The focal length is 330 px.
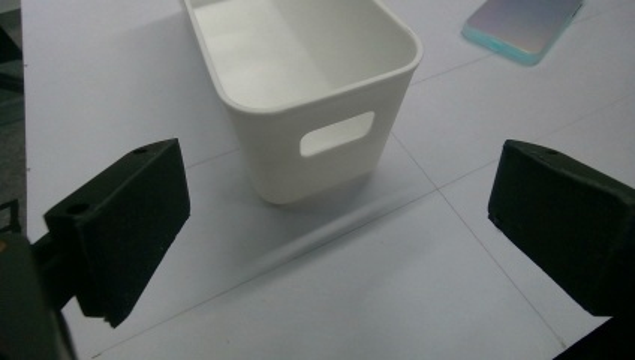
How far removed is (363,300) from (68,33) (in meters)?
0.364

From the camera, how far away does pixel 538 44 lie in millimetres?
302

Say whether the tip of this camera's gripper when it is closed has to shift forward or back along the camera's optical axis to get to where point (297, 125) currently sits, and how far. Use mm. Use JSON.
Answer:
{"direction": "forward", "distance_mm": 35}

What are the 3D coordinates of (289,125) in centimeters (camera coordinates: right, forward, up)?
(-1.2, 14.0, 2.4)

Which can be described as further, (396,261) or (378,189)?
(378,189)

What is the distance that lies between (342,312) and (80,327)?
143 millimetres

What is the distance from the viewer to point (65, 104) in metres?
0.262

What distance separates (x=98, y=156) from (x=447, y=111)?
26.7 centimetres

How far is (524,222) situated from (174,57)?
0.306 m

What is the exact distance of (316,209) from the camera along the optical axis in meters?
0.213

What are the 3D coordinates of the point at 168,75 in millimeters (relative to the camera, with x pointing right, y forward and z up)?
(-130, 281, 91)

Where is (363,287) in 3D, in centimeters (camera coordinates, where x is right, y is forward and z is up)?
(2.6, 18.7, -6.1)

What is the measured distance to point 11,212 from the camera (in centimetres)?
96.0

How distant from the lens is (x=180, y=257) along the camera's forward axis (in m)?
0.196

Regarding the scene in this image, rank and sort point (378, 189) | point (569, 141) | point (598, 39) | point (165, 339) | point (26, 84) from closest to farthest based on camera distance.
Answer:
point (165, 339) < point (378, 189) < point (569, 141) < point (26, 84) < point (598, 39)

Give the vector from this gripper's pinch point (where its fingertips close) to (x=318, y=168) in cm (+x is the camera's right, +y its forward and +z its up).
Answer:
(-0.4, 7.7, 0.2)

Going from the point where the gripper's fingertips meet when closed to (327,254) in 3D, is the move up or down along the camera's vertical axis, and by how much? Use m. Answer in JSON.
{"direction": "down", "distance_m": 0.049}

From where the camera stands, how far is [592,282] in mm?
64

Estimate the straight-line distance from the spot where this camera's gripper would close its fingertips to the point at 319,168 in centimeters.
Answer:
7.8

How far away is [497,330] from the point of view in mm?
175

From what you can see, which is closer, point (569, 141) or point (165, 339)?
point (165, 339)

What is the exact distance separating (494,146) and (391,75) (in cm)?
14.3

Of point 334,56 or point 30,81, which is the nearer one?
point 334,56

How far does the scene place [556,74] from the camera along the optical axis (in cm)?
28.4

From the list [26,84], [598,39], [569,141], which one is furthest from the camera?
[598,39]

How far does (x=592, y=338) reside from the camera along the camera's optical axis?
0.172m

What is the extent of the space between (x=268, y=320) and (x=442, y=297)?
0.098 m
